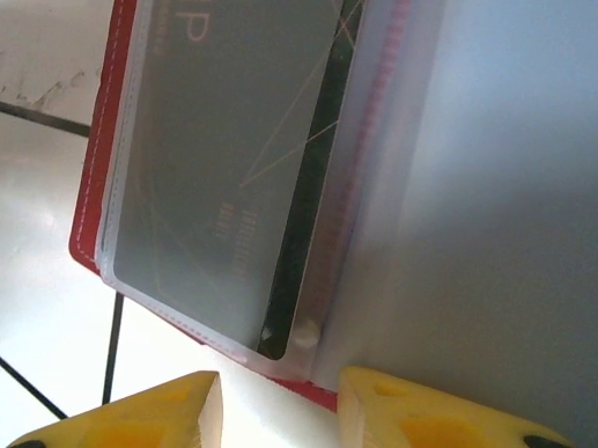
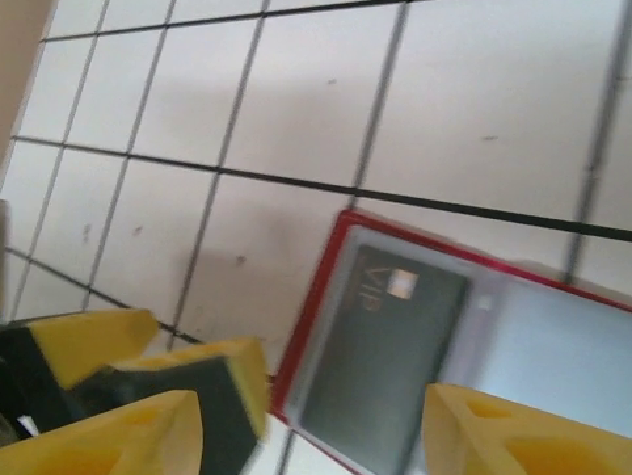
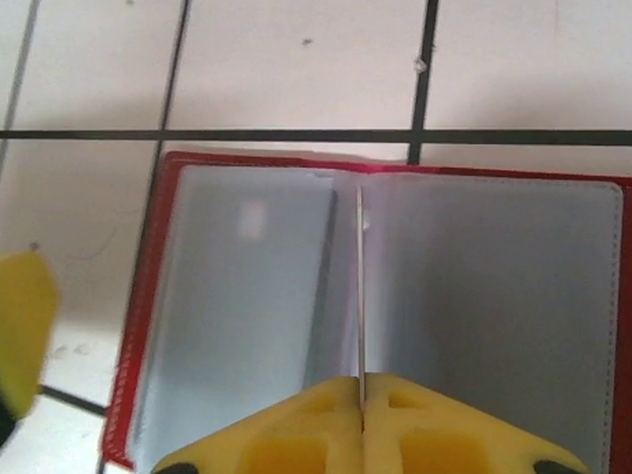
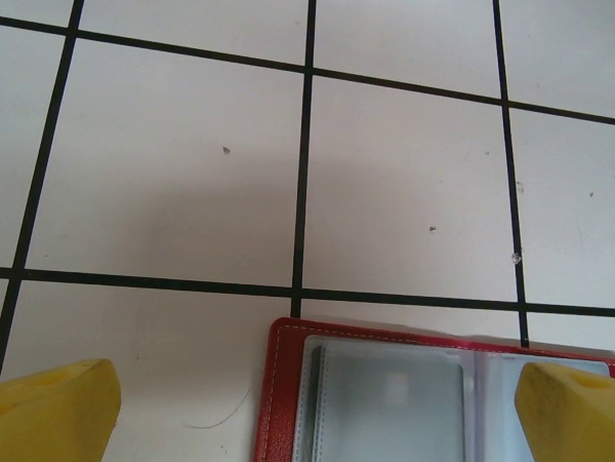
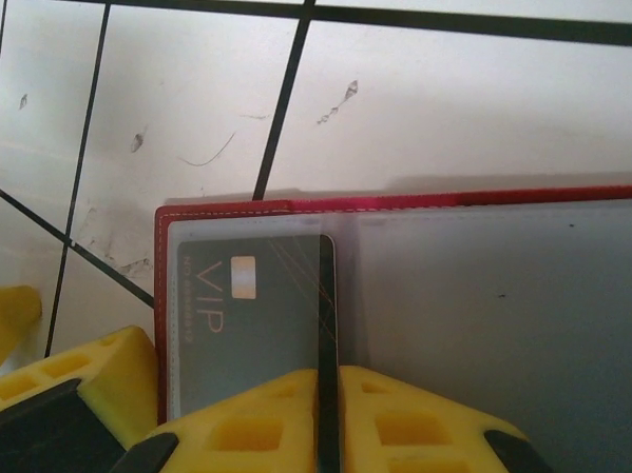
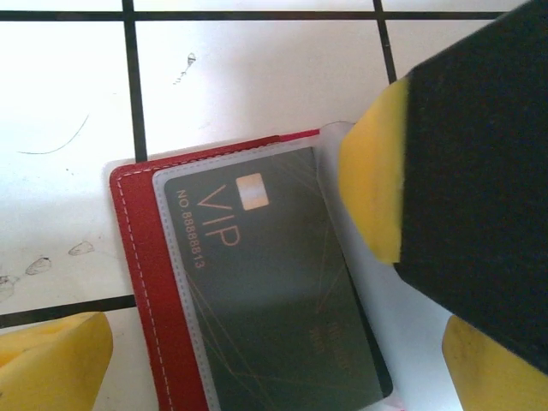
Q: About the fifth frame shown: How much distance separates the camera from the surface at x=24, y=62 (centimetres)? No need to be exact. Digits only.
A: 20
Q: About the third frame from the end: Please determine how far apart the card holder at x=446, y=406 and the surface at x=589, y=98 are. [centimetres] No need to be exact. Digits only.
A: 18
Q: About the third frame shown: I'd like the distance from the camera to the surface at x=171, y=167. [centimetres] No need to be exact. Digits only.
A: 19
